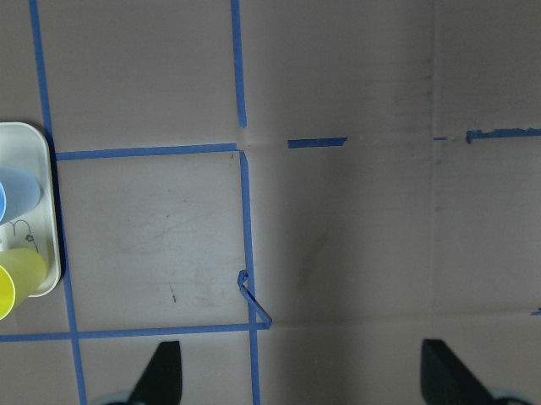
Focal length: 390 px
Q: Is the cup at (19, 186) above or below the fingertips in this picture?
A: Above
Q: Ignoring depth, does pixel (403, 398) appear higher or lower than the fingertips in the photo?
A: Lower
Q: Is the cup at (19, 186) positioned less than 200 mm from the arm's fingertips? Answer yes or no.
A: No
